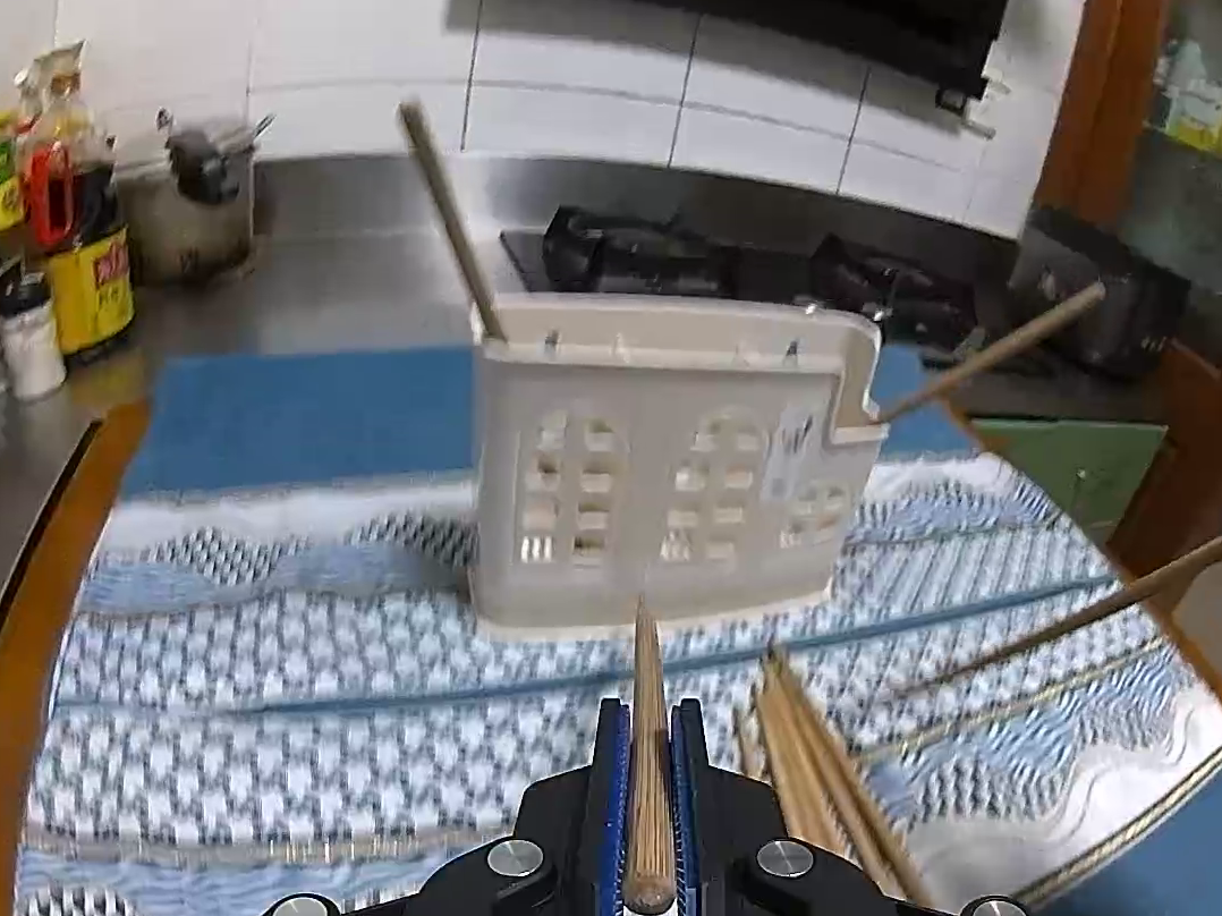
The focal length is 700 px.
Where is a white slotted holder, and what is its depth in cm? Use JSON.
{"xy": [670, 481], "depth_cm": 28.7}
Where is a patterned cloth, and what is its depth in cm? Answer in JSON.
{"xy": [283, 683], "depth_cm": 27.3}
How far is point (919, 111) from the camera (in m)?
1.040
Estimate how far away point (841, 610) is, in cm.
37.6
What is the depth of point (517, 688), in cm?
30.2
